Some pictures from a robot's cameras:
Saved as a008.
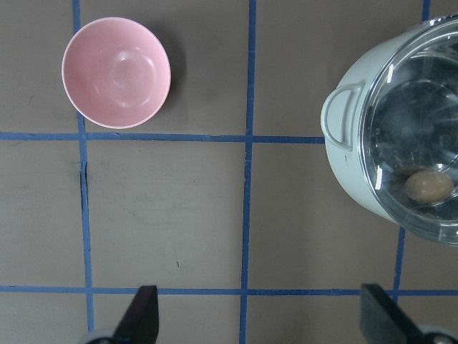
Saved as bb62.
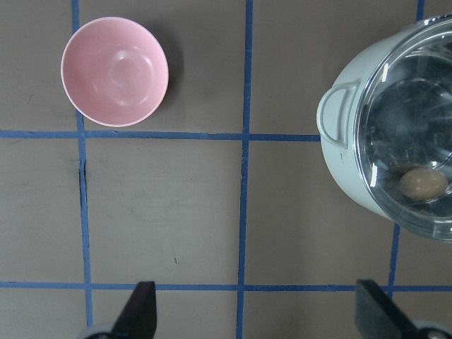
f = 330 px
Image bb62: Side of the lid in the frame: right.
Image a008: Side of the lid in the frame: right.
